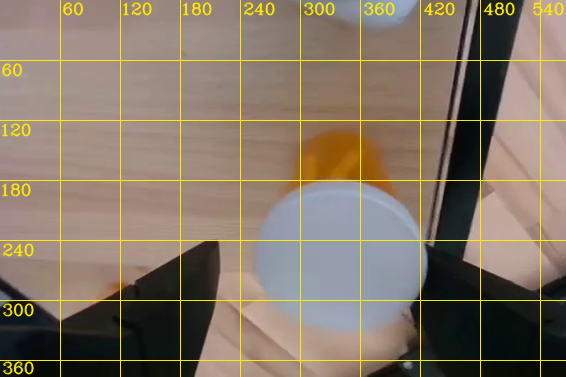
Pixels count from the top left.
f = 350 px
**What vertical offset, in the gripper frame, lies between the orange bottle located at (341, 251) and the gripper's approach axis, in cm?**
Up: 1.2 cm.

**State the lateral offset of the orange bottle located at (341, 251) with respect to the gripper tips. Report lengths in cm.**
Right: 0.4 cm.

